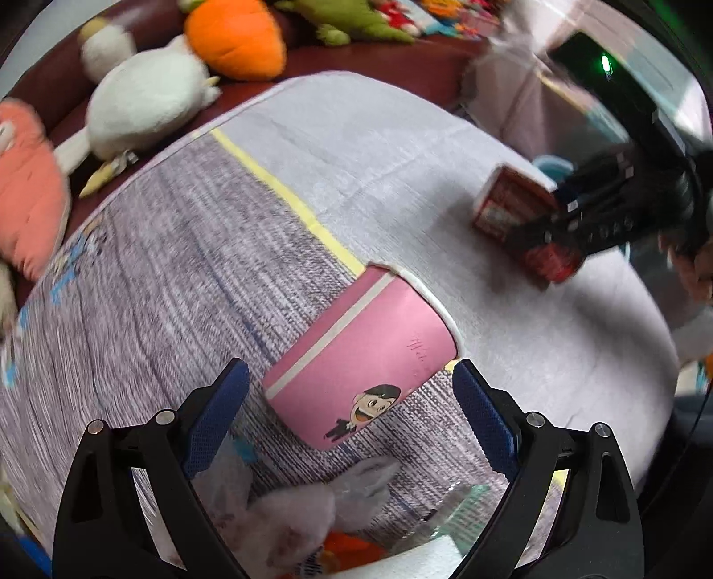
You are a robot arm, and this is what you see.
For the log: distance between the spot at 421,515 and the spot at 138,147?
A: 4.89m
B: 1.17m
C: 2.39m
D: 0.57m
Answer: D
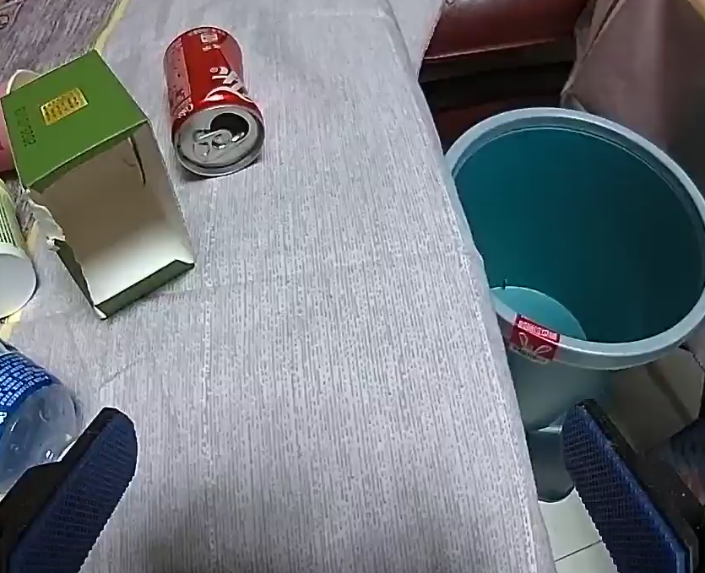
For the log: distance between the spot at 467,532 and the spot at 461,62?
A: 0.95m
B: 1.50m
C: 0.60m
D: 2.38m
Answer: C
